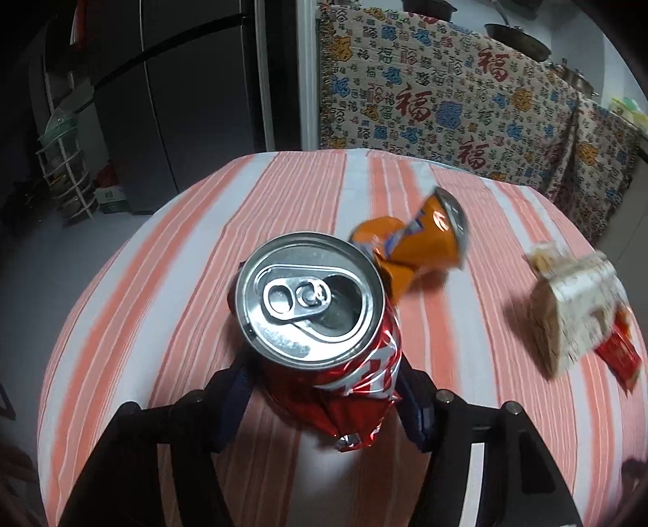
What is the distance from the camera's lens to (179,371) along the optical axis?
4.82 inches

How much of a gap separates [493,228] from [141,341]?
318 mm

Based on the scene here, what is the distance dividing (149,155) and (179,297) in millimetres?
1044

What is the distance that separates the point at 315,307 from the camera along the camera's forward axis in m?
0.088

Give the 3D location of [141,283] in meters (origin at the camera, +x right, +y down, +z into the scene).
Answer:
(-0.141, 0.002, 0.162)

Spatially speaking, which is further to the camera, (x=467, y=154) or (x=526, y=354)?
(x=467, y=154)

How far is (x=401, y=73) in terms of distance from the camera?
526mm

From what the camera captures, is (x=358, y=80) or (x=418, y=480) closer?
(x=418, y=480)

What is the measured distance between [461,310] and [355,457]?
0.113 m

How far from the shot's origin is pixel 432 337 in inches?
5.38

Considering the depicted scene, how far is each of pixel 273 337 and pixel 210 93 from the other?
889 millimetres

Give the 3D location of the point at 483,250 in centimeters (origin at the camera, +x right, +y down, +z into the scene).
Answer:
(14.5, -2.7, 18.5)

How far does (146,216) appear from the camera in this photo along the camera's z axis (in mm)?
1102

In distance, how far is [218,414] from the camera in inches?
2.68

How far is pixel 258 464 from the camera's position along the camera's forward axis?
0.310ft

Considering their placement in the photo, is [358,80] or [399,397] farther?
[358,80]

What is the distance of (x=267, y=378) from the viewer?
4.04 inches
